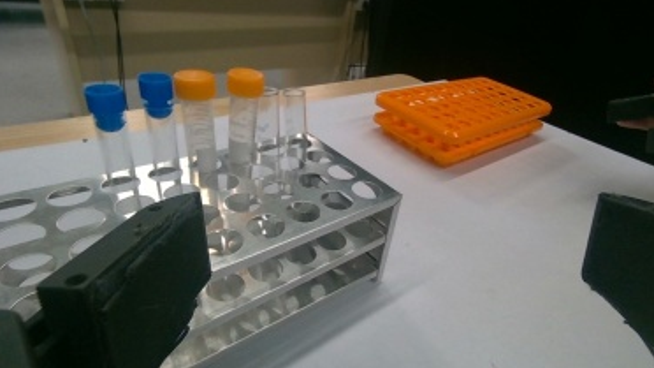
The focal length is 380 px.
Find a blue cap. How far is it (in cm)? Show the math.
Pixel: (153, 81)
Edges: (155, 73), (155, 117)
Apparent size = 117 - 73 = 44 px
Real size ~ 2.1 cm
Depth = focal length * real size / apparent size = 380 * 2.1 / 44 = 18.1 cm
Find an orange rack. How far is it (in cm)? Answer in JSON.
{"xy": [454, 118], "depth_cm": 43.7}
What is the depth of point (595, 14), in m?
0.982
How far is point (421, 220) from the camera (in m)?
0.345
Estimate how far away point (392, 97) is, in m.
0.466
